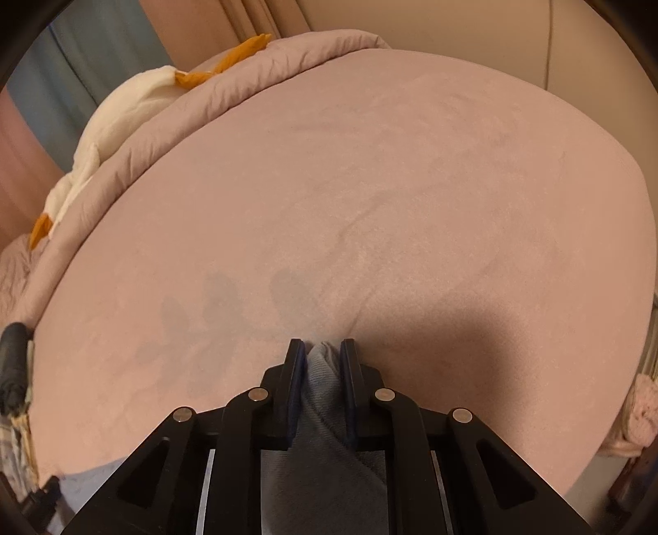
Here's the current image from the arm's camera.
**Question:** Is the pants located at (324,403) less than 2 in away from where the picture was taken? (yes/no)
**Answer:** no

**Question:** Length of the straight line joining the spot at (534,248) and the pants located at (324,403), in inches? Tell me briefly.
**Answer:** I get 5.5 in.

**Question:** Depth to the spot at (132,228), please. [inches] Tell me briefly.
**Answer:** Roughly 10.5 in.

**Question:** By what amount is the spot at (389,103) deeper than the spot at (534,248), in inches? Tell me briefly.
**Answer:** Estimated 4.5 in.

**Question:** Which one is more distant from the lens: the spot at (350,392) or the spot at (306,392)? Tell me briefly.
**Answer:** The spot at (306,392), by depth.

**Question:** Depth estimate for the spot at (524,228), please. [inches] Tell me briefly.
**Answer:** Maybe 4.7 in.

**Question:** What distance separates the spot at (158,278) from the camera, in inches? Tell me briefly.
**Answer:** Roughly 7.5 in.

